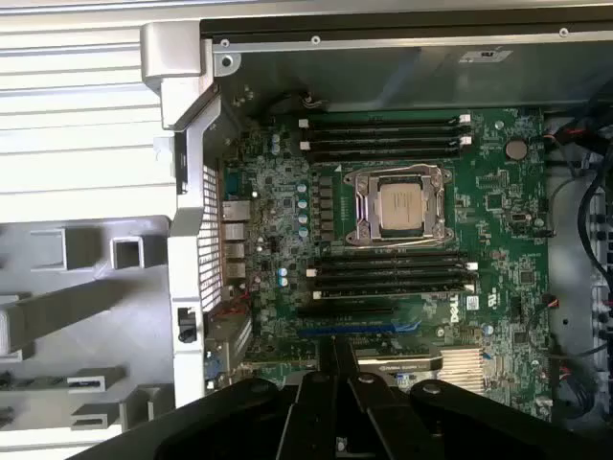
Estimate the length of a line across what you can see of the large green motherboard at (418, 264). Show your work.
Physical size ≈ 28.6 cm
Endpoints: (246, 267), (547, 262)
Size in the image = √((547 − 246)² + (267 − 262)²) = 301 px
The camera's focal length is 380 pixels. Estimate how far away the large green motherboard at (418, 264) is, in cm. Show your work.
Distance from the camera = focal length × physical size ÷ size in the image = 380 × 28.6 ÷ 301 = 36.1 cm
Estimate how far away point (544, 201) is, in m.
0.353
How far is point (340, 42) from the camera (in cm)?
20.9
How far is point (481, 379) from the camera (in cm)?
35.3
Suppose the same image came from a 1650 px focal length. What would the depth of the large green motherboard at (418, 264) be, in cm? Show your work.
Distance from the camera = focal length × physical size ÷ size in the image = 1650 × 28.6 ÷ 301 = 156.8 cm
